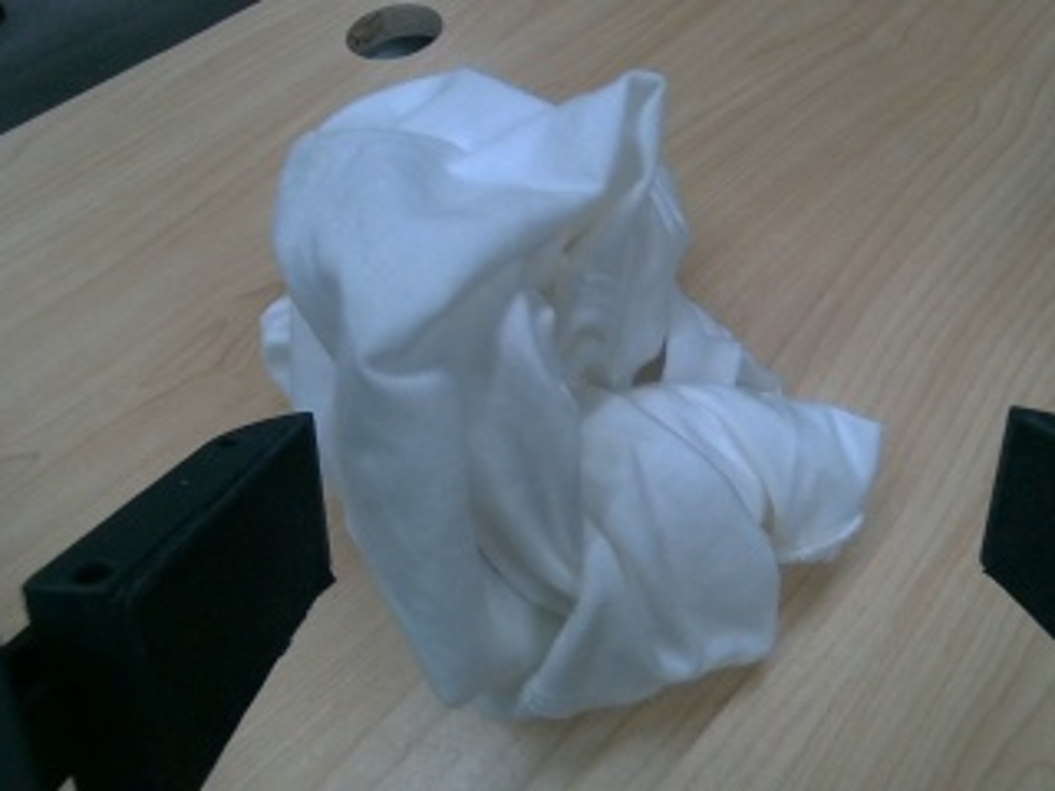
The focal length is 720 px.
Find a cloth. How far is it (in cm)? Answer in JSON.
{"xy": [552, 446], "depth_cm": 13.0}
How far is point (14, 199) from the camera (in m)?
0.309
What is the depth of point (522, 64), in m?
0.337
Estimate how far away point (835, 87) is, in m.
0.310
